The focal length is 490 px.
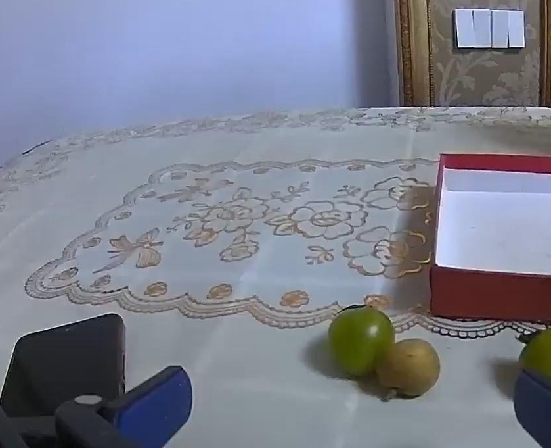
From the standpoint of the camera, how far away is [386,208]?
40.6 centimetres

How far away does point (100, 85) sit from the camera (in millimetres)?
1107

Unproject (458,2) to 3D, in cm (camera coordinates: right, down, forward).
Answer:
(38.2, -49.4, 94.3)

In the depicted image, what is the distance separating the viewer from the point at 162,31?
3.484ft

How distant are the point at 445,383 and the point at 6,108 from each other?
4.113ft

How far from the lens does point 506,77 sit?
1008 millimetres

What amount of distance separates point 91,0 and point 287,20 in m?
0.47

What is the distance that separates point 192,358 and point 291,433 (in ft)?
0.27

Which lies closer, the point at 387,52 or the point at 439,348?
the point at 439,348

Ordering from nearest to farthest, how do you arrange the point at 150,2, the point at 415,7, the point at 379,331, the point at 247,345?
the point at 379,331, the point at 247,345, the point at 415,7, the point at 150,2

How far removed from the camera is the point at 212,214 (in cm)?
44.3

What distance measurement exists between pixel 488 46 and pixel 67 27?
98.7 cm

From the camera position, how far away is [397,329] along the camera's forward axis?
0.27 m

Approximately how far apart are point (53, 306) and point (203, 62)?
34.13 inches

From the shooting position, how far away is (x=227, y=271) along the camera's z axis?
35.1cm

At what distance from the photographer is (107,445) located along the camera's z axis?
0.258 feet

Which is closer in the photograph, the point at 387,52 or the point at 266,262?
the point at 266,262

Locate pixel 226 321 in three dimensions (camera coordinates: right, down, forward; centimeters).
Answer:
(-3.1, 5.9, 29.7)

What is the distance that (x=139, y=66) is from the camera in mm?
1093

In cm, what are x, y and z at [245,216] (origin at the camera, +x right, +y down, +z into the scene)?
(-2.6, -0.7, 43.0)

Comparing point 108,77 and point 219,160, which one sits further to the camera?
point 108,77

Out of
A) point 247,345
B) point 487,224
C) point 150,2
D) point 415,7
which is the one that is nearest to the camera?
point 247,345

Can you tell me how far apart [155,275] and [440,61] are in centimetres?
87.6
